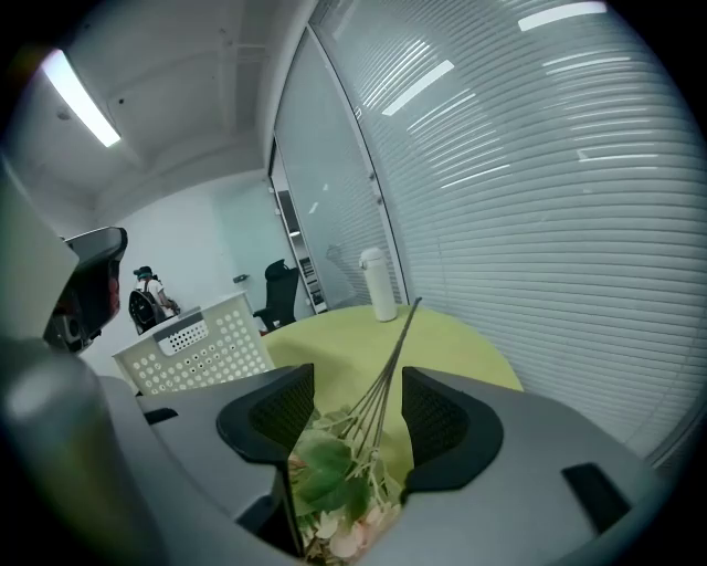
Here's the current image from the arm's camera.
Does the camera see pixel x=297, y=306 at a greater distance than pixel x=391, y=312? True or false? True.
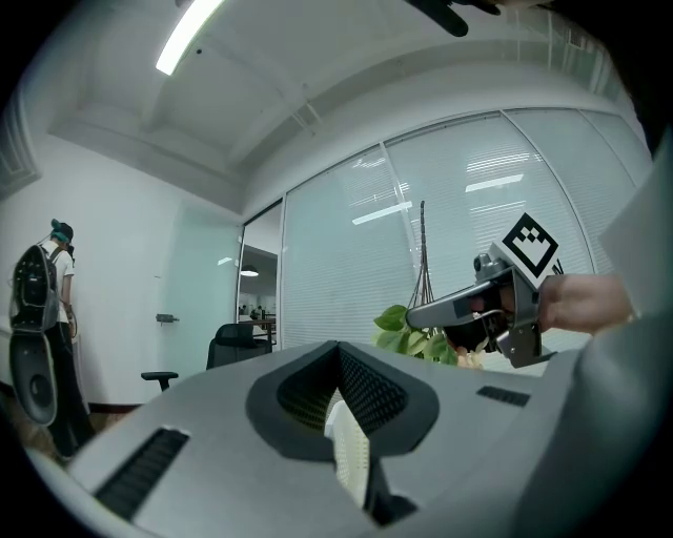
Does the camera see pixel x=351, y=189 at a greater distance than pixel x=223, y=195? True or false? False.
